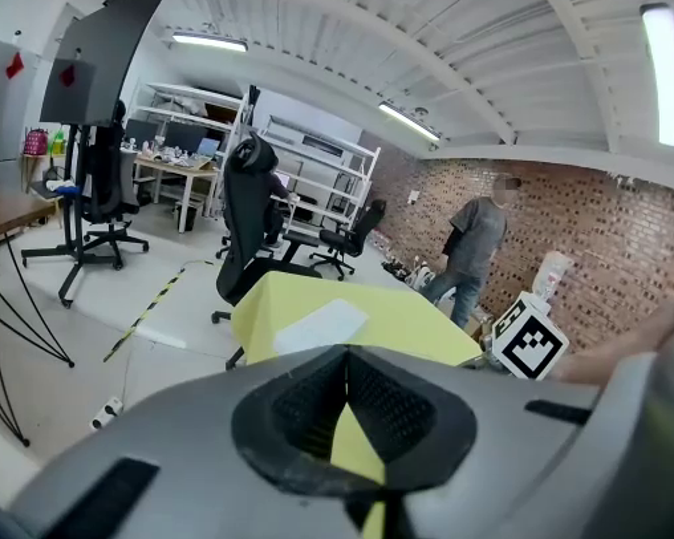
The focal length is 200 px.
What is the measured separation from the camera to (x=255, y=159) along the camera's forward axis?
0.67m

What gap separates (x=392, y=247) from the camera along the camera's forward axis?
439.1 centimetres

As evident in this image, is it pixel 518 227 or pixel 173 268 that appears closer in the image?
pixel 173 268

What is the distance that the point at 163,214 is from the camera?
2.18 meters

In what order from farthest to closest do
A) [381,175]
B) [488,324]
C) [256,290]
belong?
[381,175] > [488,324] > [256,290]

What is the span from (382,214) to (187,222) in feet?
7.94

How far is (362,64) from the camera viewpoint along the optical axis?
6.313ft

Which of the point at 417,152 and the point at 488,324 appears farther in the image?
the point at 417,152

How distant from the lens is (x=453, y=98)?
6.316 feet

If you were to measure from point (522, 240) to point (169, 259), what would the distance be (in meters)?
3.77

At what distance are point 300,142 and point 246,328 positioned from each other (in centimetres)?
462.3

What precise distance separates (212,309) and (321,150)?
4.20m

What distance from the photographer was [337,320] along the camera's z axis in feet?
1.32

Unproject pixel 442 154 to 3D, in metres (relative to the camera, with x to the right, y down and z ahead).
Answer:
(2.104, -2.253, 3.290)

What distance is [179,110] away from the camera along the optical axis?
2549 mm

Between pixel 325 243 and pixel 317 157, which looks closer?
pixel 325 243

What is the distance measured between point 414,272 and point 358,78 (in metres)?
3.30

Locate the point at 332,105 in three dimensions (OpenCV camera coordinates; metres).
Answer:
(-0.103, -2.886, 2.860)

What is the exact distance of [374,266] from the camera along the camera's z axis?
137.62 inches

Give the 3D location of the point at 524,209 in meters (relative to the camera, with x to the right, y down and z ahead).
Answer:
(2.348, -0.698, 1.851)

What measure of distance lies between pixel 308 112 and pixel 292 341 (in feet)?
20.14

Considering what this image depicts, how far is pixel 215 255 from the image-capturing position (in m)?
1.89

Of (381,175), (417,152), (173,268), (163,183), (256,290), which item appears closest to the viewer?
(256,290)
